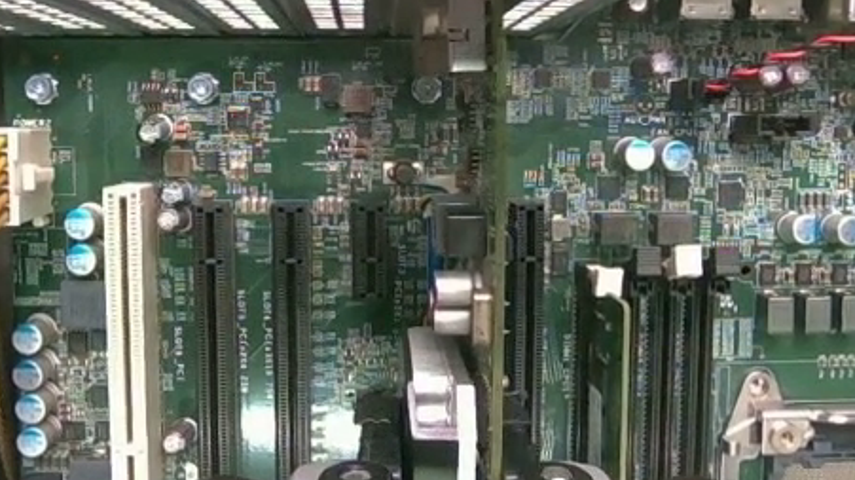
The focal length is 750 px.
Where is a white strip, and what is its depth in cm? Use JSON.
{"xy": [131, 313], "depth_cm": 18.7}
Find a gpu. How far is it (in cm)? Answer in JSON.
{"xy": [440, 401], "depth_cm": 12.4}
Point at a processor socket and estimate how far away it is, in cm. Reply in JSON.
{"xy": [836, 467], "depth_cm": 20.7}
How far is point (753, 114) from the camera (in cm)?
20.0
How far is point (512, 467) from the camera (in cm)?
11.5
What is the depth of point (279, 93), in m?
0.197
